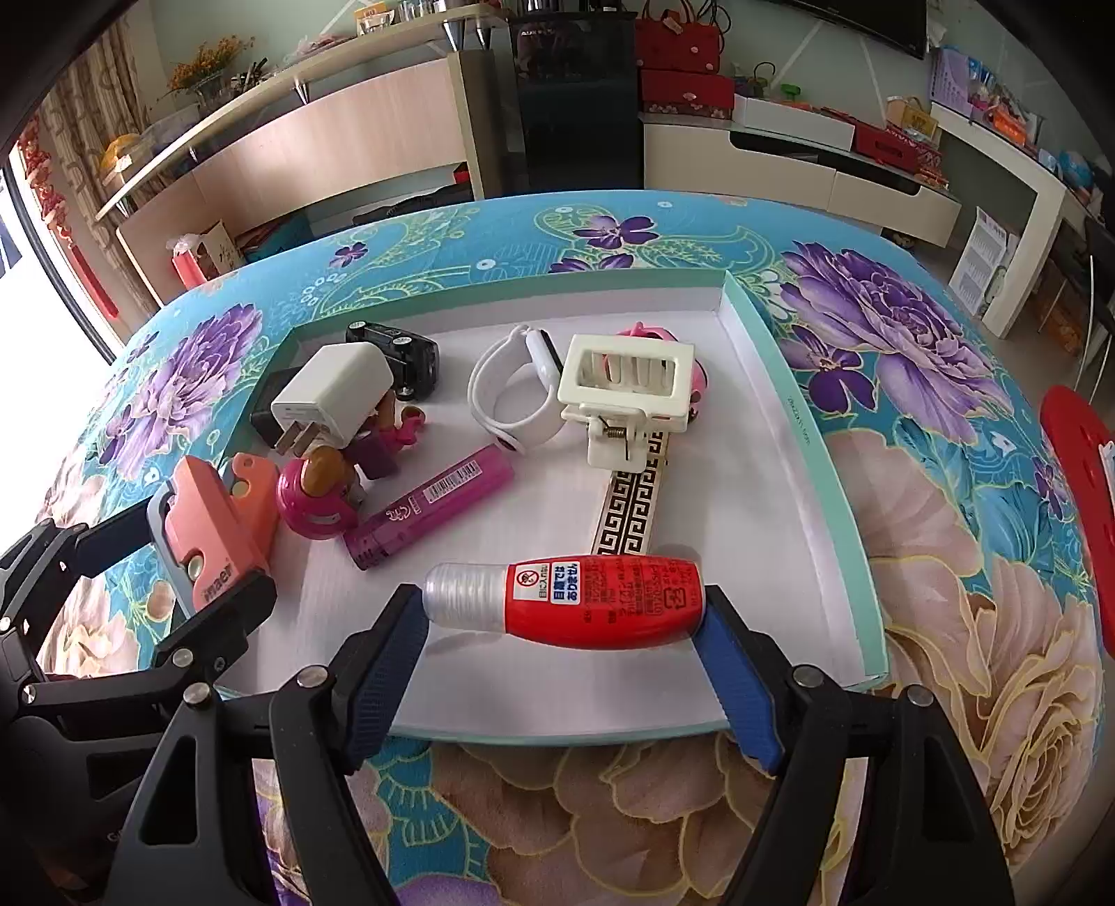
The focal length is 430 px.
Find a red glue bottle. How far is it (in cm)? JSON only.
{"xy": [593, 603], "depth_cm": 10.4}
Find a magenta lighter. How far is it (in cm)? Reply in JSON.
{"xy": [433, 506], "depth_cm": 17.4}
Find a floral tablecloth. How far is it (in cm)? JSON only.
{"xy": [906, 335], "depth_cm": 22.2}
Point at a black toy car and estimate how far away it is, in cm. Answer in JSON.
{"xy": [405, 352], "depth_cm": 20.4}
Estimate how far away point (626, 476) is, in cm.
16.6
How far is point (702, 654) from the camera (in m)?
0.102
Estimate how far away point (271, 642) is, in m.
0.157
